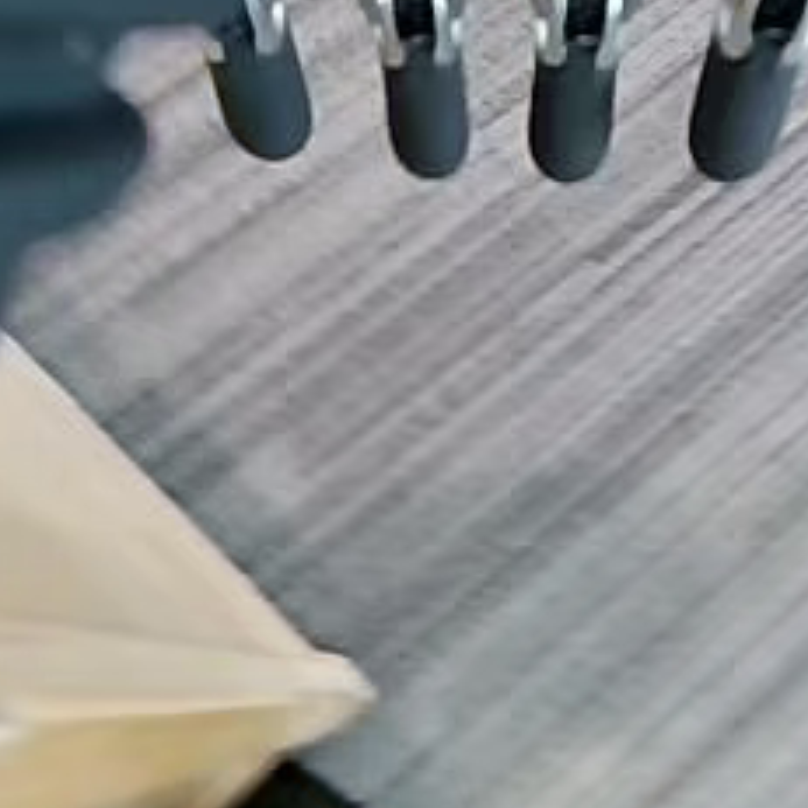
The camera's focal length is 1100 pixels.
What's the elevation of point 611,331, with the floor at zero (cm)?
About 0.0 cm.

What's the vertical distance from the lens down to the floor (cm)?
About 63.4 cm.

